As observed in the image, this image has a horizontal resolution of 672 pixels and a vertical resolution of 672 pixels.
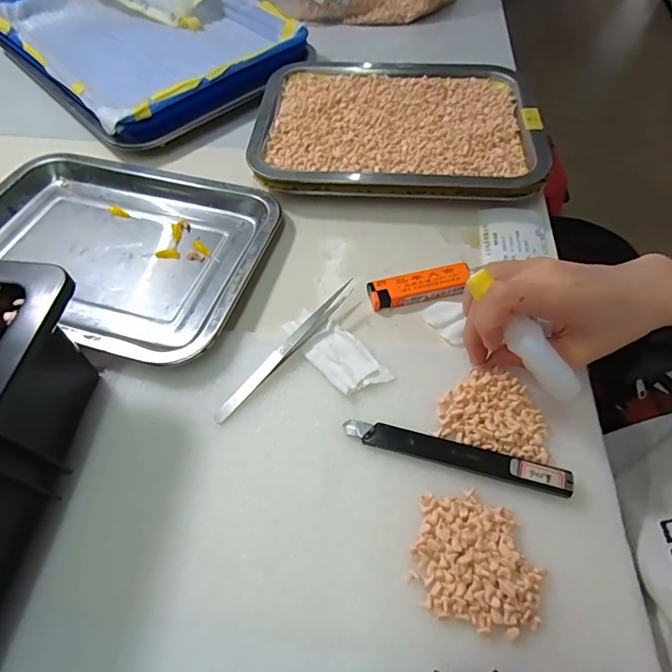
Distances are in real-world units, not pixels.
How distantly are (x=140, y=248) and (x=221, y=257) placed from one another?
71 millimetres

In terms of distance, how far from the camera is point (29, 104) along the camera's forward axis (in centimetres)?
50.0

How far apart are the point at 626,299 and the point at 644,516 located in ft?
0.481

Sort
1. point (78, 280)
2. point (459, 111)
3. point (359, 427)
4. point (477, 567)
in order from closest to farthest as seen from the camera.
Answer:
point (477, 567), point (359, 427), point (78, 280), point (459, 111)

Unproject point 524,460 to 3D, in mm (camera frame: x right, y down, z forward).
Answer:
(112, 74, 258)

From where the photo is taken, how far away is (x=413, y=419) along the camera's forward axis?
0.913 ft

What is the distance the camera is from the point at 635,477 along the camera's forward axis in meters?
0.316

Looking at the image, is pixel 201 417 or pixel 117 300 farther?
pixel 117 300

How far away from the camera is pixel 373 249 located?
36.9cm

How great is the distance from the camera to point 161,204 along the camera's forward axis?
1.297ft

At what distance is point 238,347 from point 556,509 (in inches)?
8.88

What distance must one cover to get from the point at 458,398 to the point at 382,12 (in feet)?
1.742

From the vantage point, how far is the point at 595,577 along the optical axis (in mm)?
229

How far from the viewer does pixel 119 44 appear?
1.656 ft

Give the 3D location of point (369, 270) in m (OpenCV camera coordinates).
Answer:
(0.027, -0.054, 0.357)

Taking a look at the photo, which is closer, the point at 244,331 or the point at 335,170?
the point at 244,331

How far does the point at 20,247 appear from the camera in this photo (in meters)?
0.372

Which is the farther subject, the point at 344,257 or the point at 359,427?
the point at 344,257

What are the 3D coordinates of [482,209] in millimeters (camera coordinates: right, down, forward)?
(128, -110, 378)

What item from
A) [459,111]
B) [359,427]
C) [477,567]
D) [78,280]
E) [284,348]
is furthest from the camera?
[459,111]

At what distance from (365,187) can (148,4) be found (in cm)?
41.5

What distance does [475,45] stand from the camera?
56.9 centimetres

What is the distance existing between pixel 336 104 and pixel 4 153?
34.4 cm
